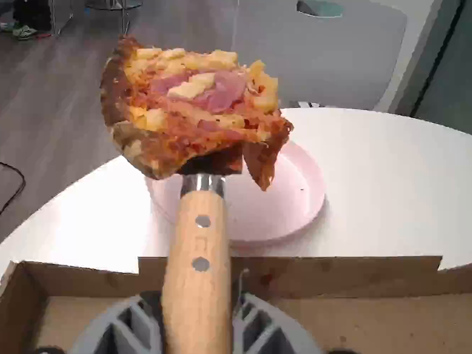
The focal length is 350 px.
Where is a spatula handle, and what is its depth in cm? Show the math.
Pixel: (196, 284)
Opposite edges: (163, 319), (230, 318)
Apparent size = √((230 − 163)² + (319 − 318)²) = 67 px
Physical size ≈ 1.9 cm
Distance from the camera = focal length × physical size ÷ apparent size = 350 × 1.9 ÷ 67 = 9.9 cm
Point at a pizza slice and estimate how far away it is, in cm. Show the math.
Pixel: (177, 105)
Opposite edges: (101, 101), (291, 130)
Apparent size = √((291 − 101)² + (130 − 101)²) = 192 px
Physical size ≈ 12.3 cm
Distance from the camera = focal length × physical size ÷ apparent size = 350 × 12.3 ÷ 192 = 22.4 cm
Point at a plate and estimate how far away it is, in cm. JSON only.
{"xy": [259, 216], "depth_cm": 33.6}
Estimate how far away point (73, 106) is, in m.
1.884
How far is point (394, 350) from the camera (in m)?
0.243
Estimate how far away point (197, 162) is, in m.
0.185
